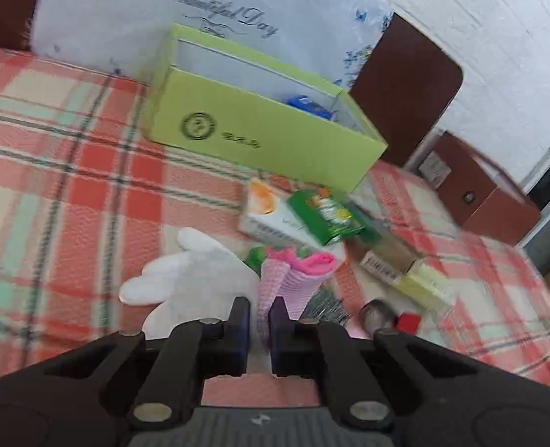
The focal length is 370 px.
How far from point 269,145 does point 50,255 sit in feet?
0.86

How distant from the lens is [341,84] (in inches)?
21.60

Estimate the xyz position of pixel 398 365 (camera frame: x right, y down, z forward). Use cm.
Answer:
(2.9, 3.3, 7.8)

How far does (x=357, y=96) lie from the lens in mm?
572

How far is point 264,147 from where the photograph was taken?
40.7cm

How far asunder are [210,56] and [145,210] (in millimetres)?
269

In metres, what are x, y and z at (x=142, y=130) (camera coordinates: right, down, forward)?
(-0.144, -0.102, 0.374)

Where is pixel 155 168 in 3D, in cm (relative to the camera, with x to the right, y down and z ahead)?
(-11.6, -5.4, 34.3)

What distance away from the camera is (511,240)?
0.73 metres

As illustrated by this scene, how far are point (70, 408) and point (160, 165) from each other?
12.42 inches

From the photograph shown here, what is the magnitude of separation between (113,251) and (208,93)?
7.11 inches

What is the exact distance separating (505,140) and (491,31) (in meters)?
0.31

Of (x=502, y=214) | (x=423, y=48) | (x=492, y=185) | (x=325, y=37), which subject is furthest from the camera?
(x=502, y=214)

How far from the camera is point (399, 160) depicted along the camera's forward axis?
69.2 cm

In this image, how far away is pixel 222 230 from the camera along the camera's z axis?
33.2 cm

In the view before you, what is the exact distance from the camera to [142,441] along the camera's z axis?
0.05 m

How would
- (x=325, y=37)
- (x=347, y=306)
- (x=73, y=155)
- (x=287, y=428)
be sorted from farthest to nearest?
(x=325, y=37)
(x=347, y=306)
(x=73, y=155)
(x=287, y=428)

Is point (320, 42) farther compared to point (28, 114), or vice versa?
point (320, 42)

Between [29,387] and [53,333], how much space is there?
158 millimetres

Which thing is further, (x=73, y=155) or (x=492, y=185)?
(x=492, y=185)

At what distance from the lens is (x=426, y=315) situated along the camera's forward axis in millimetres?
399

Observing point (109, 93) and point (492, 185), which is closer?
point (109, 93)

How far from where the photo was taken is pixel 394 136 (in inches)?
25.52
